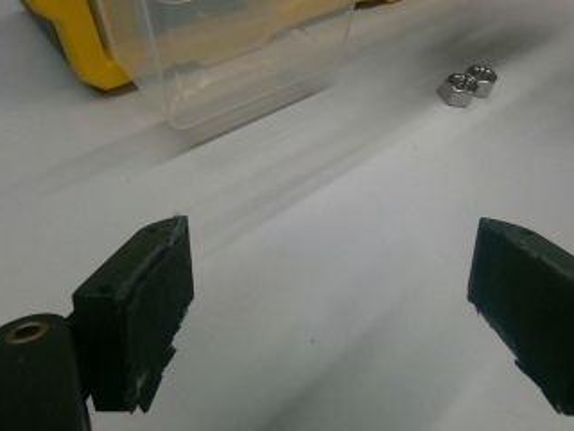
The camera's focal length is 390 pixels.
Point (198, 58) — depth?
A: 7.5 inches
B: 3.5 inches
=> A
Range to point (69, 85)?
A: 5.7 inches
B: 10.2 inches
C: 3.2 inches
=> B
What's the camera depth reading for point (501, 363)?
A: 6.4 inches
B: 3.5 inches
C: 1.9 inches
D: 11.7 inches
=> A
